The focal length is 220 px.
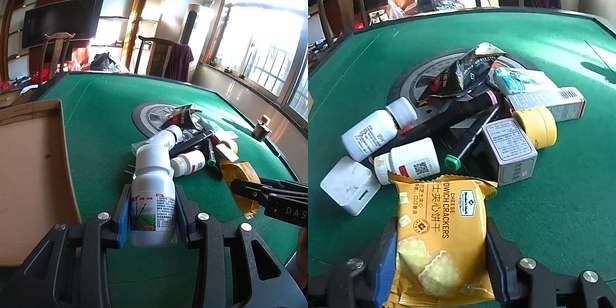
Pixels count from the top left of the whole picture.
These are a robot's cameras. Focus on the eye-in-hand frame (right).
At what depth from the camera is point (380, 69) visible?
0.375 metres

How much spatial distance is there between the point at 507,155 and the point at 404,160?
0.287ft

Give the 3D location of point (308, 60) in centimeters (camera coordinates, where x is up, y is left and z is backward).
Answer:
(112.6, 172.6, -187.7)

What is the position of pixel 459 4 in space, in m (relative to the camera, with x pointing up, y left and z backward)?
(1.283, -0.009, -1.549)

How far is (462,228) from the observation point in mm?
103

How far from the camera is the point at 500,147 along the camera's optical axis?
17.9 cm

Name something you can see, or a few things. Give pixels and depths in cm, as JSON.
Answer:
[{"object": "green-capped pen", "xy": [453, 161], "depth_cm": 18.0}, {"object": "yellow cracker packet", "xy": [442, 237], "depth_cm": 10.0}, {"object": "white charger block", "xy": [348, 186], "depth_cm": 18.5}, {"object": "black snack wrapper", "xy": [472, 67], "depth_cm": 27.8}]

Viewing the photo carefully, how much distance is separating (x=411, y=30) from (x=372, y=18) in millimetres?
1957

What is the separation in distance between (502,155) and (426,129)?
83 millimetres

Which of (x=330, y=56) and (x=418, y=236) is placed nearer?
(x=418, y=236)

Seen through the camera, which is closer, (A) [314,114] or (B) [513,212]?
(B) [513,212]

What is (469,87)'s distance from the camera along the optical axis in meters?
0.287

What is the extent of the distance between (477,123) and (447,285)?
0.152m

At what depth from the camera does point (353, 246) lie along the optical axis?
0.554 ft

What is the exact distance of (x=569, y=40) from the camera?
15.08 inches

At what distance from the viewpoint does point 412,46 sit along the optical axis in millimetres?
424

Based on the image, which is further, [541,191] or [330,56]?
[330,56]

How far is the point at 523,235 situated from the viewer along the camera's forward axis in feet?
0.534
